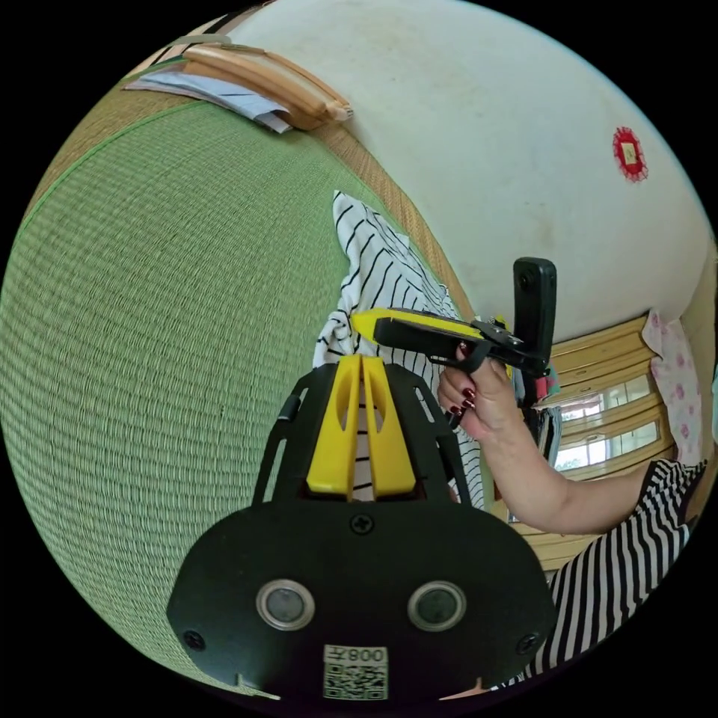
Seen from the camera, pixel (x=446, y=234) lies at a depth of 83.0 cm.
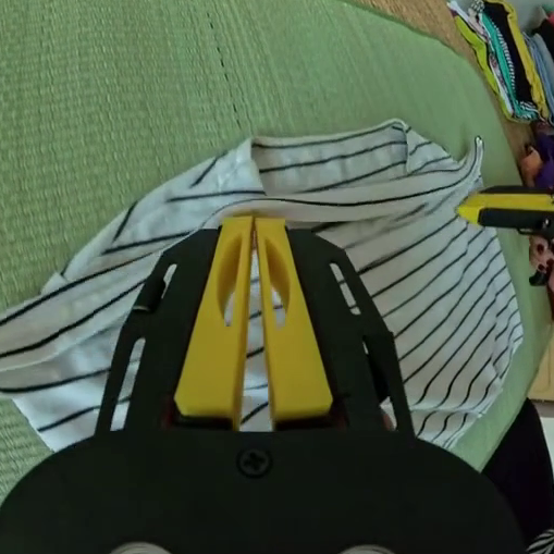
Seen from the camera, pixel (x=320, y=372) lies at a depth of 7.4 cm.
